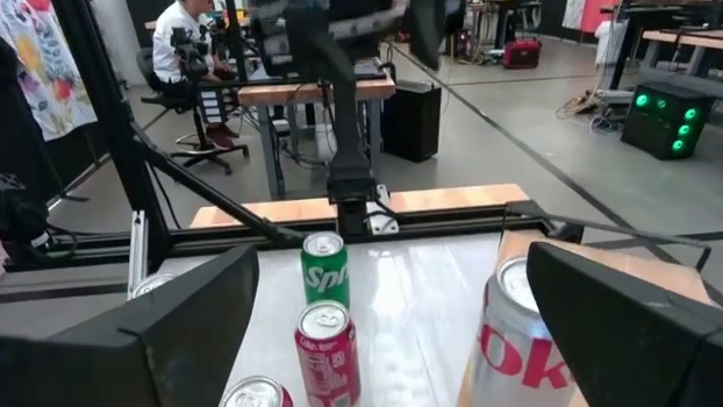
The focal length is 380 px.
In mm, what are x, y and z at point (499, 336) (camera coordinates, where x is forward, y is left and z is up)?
(221, -81, -78)

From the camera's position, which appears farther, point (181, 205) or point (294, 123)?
point (294, 123)

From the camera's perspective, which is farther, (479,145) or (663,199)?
(479,145)

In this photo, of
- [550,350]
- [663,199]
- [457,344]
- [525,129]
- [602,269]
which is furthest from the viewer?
[525,129]

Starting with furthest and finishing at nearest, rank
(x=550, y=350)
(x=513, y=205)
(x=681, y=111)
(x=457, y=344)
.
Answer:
(x=681, y=111)
(x=513, y=205)
(x=457, y=344)
(x=550, y=350)

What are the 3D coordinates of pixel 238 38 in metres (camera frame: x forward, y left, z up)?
(2.098, 0.691, 0.927)

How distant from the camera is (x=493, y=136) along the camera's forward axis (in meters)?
3.367

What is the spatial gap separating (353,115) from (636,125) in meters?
3.361

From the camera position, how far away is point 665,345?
0.212 feet

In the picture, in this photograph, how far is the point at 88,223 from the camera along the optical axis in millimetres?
2432

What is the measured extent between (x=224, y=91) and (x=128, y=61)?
229.1cm

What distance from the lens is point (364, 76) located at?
1952 millimetres

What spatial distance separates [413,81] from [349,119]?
8.801 ft

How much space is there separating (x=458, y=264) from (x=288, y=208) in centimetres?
39.5

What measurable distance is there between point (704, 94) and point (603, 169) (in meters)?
0.896

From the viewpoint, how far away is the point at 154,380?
6.2 centimetres

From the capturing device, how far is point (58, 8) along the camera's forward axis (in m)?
0.494

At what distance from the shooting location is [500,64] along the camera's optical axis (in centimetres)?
558.9

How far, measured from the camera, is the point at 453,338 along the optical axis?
0.515 m

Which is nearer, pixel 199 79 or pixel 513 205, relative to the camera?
pixel 513 205

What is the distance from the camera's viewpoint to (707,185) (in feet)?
8.033

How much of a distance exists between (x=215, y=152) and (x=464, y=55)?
428.5cm

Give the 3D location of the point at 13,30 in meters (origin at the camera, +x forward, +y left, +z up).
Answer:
(2.473, 2.313, 1.147)
